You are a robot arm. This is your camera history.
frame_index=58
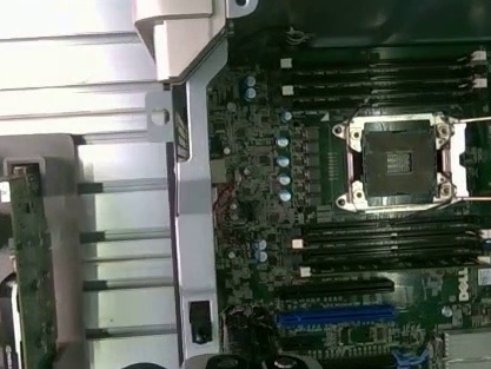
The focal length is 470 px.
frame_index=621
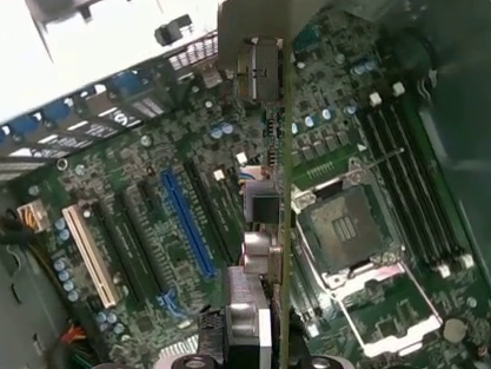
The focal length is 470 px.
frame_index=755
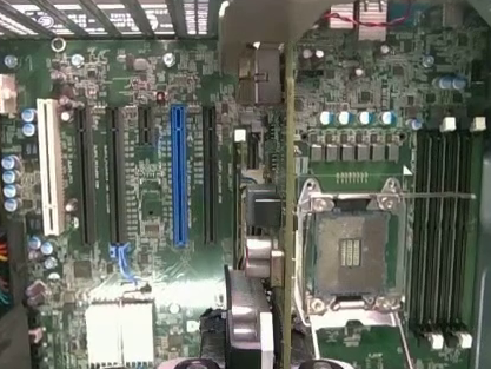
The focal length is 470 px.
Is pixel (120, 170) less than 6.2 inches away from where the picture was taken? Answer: no
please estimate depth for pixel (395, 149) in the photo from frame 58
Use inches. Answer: 14.4 inches
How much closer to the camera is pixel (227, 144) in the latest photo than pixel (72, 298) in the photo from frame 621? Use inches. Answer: 2.4 inches
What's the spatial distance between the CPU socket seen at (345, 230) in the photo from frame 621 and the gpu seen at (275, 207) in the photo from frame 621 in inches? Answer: 10.1 inches
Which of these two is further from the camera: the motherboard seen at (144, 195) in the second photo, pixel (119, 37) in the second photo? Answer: the motherboard seen at (144, 195) in the second photo
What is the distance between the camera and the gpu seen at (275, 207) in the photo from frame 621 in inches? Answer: 5.4 inches
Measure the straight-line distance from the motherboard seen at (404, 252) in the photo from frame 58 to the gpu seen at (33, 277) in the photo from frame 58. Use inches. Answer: 10.9 inches
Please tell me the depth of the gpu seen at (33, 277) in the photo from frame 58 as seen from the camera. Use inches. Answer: 12.2 inches
